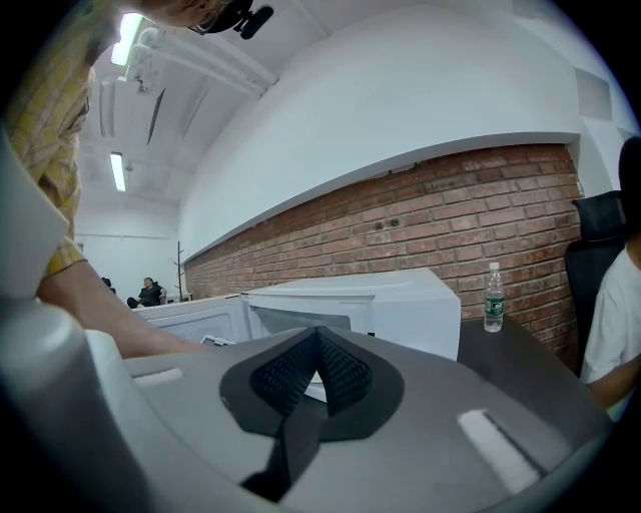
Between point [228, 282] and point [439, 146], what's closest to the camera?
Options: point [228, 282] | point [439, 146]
point [439, 146]
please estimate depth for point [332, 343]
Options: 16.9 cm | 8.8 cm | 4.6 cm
8.8 cm
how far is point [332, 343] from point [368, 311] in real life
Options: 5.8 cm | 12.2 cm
12.2 cm
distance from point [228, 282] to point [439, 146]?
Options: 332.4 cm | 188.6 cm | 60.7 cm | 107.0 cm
188.6 cm
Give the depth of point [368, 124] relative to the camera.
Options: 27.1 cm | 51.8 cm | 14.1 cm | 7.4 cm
51.8 cm
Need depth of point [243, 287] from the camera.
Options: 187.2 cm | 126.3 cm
126.3 cm
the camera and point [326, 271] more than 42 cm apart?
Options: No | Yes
Yes
